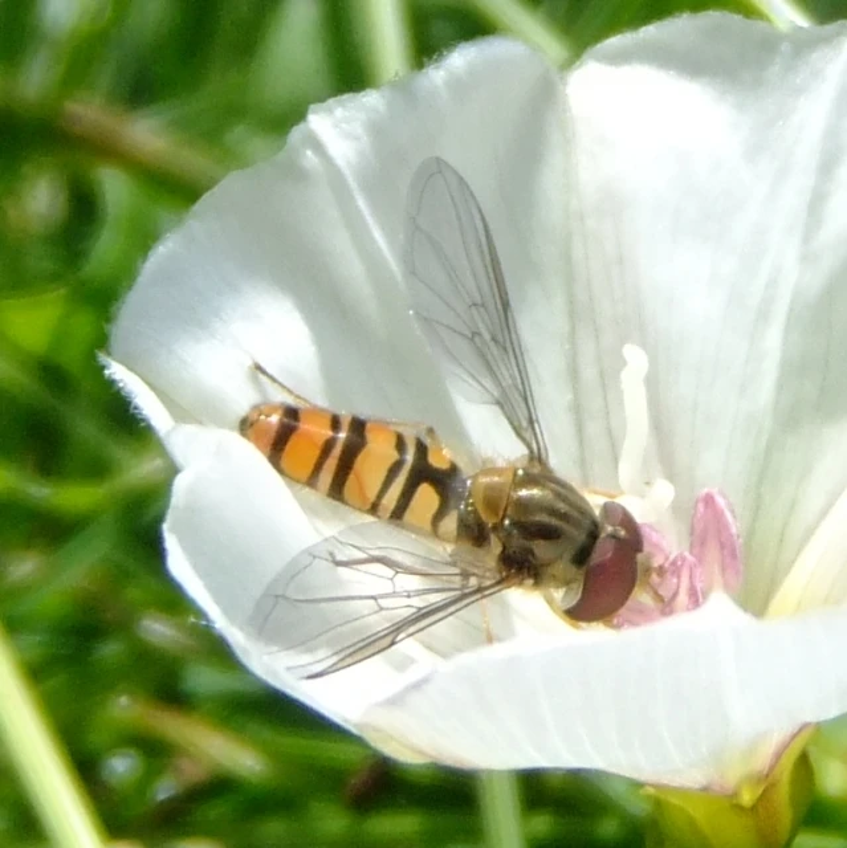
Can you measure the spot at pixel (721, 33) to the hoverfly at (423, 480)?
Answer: about 0.5 in
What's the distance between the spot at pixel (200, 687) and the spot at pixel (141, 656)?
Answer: about 0.1 in
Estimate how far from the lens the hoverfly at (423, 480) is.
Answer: about 2.3 in
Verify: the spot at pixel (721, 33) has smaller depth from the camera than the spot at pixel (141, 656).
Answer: yep
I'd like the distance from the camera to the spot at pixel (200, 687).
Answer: about 3.0 in
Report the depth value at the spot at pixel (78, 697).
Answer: about 3.0 in
